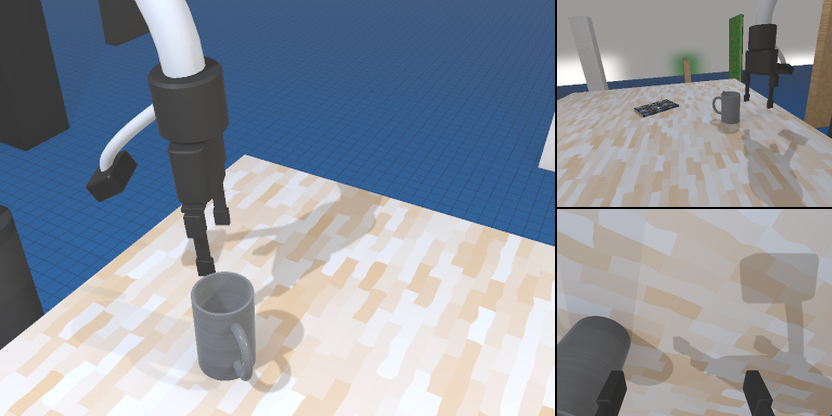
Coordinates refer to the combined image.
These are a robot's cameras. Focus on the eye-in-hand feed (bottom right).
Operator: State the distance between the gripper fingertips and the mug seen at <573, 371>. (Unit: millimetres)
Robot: 81 millimetres.
